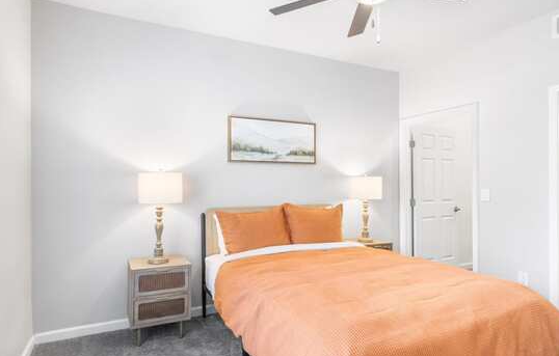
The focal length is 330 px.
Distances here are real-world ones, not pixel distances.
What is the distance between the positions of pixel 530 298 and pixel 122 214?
2932 mm

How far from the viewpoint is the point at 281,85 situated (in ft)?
12.0

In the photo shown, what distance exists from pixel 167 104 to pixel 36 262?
1706 millimetres

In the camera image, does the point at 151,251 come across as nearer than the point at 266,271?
No

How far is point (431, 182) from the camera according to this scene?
14.5 ft

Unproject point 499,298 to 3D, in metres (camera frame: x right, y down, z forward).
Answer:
(1.16, 0.64, 1.82)

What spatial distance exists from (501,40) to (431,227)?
7.41ft

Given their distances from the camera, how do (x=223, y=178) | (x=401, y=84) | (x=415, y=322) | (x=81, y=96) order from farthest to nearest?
(x=401, y=84)
(x=223, y=178)
(x=81, y=96)
(x=415, y=322)

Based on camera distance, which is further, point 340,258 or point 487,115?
point 487,115

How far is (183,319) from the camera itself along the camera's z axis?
2.67m

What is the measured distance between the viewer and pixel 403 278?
2.11m

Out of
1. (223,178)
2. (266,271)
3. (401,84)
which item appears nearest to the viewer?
(266,271)

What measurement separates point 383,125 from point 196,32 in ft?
8.34

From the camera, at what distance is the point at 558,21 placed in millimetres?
2971

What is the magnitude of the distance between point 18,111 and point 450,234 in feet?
16.1

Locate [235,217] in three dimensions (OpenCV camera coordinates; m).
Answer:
(-0.39, 0.35, 2.92)

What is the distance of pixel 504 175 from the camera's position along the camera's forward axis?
3.36 meters

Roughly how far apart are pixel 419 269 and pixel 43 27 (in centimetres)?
343

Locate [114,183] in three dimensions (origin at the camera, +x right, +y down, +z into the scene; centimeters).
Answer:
(-144, 5, 284)

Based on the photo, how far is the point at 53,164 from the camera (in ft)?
8.61

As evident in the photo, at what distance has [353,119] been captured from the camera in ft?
13.6

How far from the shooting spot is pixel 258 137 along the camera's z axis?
350 cm

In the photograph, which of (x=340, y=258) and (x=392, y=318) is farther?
(x=340, y=258)
